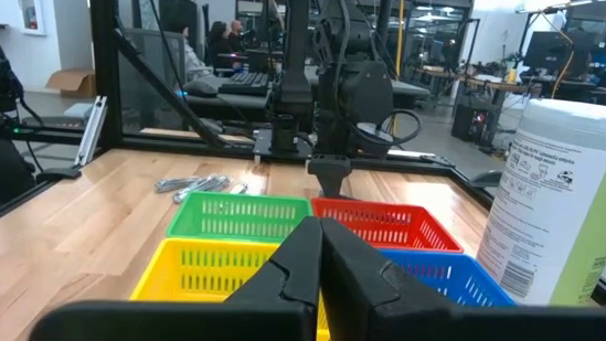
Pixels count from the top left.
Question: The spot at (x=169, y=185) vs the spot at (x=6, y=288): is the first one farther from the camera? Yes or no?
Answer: yes

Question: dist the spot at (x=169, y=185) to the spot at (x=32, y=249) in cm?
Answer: distance from the spot at (x=169, y=185) to the spot at (x=32, y=249) is roughly 21.5 centimeters

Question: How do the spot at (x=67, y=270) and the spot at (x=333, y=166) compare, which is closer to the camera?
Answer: In this photo, of the spot at (x=67, y=270) and the spot at (x=333, y=166), the one closer to the camera is the spot at (x=67, y=270).

